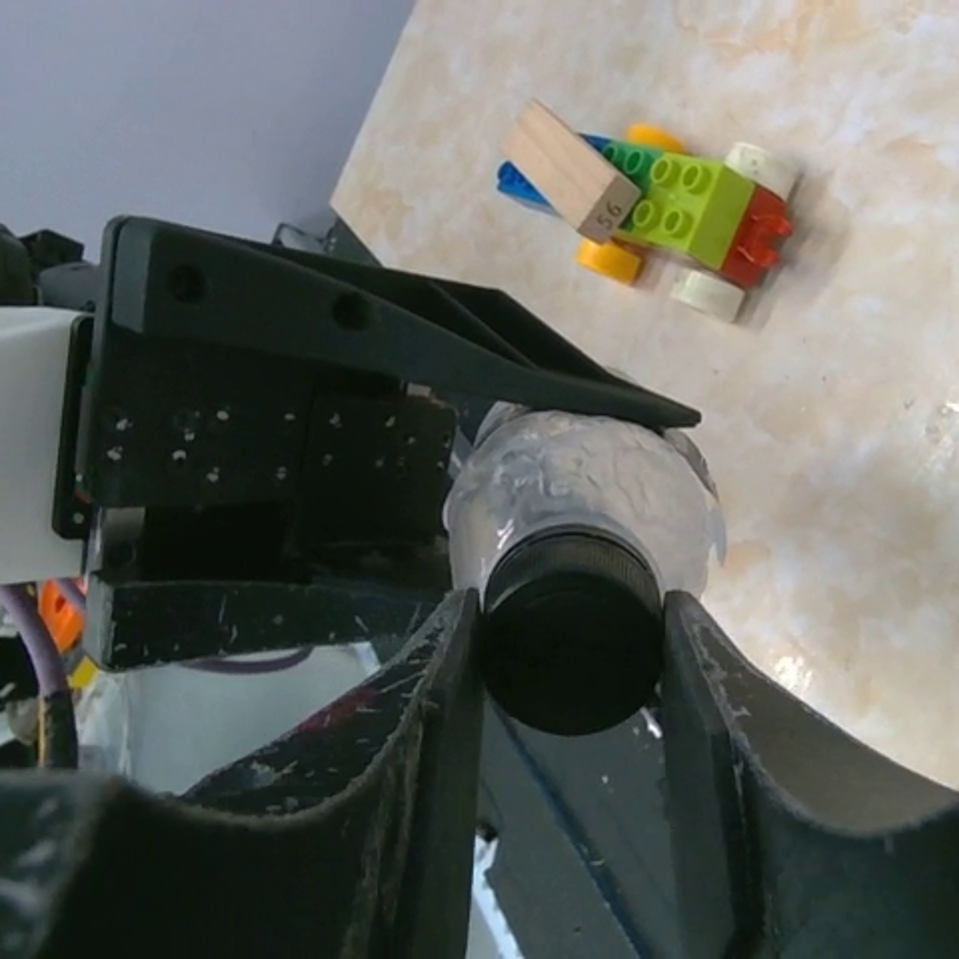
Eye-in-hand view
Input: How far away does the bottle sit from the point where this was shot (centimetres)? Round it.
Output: Approximately 16 cm
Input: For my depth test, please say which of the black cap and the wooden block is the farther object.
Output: The wooden block
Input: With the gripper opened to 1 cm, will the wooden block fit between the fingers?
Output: No
